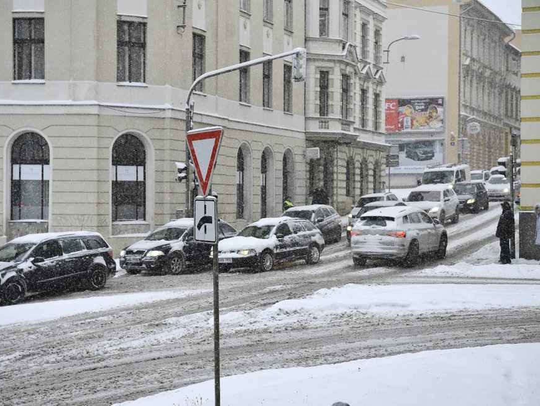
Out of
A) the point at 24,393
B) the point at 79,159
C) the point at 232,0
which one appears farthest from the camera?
the point at 232,0

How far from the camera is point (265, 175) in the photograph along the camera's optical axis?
34814 mm

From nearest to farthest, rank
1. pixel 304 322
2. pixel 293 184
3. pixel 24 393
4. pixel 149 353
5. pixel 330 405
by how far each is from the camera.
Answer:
pixel 330 405
pixel 24 393
pixel 149 353
pixel 304 322
pixel 293 184

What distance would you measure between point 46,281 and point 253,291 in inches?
186

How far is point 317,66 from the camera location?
1511 inches

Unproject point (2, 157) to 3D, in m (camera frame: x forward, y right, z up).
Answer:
(24.92, -9.20, 1.55)

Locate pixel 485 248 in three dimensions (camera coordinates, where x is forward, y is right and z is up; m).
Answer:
(24.30, 7.14, -1.52)

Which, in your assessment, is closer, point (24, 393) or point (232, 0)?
point (24, 393)

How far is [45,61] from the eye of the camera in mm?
25208

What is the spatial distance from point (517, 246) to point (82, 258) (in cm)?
1608

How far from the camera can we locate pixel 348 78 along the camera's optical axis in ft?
134

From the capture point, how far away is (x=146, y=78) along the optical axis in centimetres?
2640

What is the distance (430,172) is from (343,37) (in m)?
9.39

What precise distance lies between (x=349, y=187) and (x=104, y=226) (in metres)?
20.5

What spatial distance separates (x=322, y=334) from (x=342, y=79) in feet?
99.4

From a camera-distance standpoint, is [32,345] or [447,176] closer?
[32,345]

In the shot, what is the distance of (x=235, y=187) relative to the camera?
31.2 meters

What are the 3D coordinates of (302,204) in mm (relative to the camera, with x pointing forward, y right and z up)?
(37124, 1645, -79)

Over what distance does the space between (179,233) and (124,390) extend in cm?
1338

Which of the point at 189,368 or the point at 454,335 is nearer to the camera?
the point at 189,368

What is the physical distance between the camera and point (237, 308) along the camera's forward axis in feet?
46.0

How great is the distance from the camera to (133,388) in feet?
28.1

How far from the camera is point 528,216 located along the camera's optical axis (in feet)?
67.8
